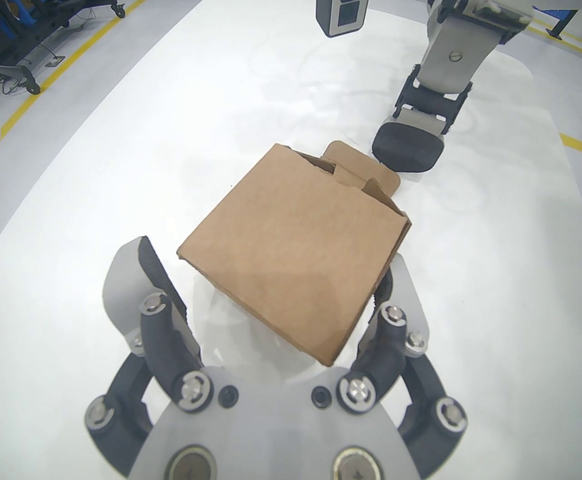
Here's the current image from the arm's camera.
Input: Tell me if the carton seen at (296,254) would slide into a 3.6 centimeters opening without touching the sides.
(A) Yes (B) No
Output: B
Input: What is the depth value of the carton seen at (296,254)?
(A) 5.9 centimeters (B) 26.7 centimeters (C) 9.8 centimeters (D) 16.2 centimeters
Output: C
